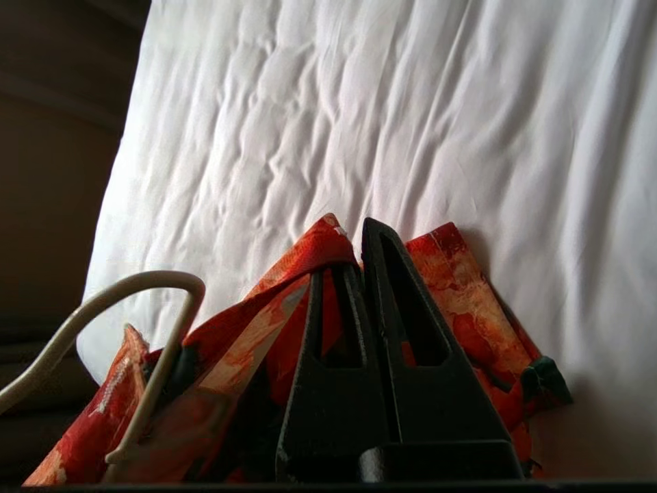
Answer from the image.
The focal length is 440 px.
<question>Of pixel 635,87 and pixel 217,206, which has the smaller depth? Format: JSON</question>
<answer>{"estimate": "pixel 635,87"}</answer>
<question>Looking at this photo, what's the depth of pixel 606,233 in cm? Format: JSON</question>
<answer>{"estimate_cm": 27.4}</answer>
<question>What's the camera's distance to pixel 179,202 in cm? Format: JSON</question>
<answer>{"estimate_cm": 58.6}</answer>
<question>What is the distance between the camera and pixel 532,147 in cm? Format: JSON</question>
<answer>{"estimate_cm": 30.9}</answer>
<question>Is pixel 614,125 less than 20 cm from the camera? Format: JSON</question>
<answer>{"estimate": false}</answer>
